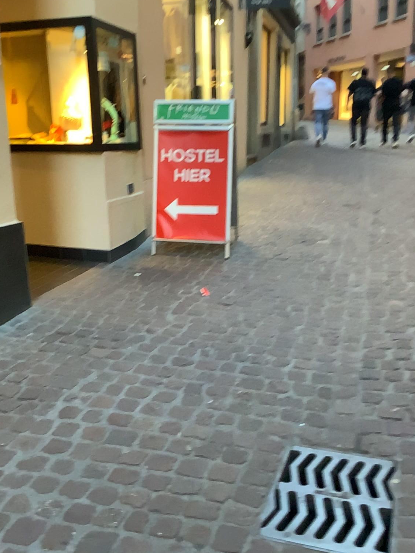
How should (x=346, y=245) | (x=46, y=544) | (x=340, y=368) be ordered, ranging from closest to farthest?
(x=46, y=544) → (x=340, y=368) → (x=346, y=245)

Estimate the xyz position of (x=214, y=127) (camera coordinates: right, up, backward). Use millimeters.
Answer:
(52, 1138, -4427)

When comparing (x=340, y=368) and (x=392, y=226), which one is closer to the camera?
(x=340, y=368)

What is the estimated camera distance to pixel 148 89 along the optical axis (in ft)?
15.2

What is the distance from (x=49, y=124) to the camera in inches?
175

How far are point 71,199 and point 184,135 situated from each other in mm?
987

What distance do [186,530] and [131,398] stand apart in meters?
0.79

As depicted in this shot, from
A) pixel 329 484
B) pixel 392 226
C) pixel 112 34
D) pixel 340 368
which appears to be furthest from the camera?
pixel 392 226

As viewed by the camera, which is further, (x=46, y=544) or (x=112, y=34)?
(x=112, y=34)

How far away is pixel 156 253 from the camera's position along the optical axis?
4.44m

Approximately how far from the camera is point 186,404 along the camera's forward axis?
2.34 meters

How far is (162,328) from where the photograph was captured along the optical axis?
3082mm

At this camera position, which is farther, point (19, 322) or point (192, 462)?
point (19, 322)

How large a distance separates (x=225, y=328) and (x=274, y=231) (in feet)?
6.72

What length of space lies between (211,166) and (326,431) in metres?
2.72

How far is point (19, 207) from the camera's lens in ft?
14.4

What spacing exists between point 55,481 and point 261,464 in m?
0.67

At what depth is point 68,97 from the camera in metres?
4.32

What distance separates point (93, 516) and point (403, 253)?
315cm

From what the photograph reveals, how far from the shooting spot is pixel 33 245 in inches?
175

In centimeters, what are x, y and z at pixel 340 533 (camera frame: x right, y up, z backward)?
(37, -72, -165)

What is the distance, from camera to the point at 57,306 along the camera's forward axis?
11.2 ft

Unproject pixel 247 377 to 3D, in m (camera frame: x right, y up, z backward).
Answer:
(0.17, -0.44, -2.56)
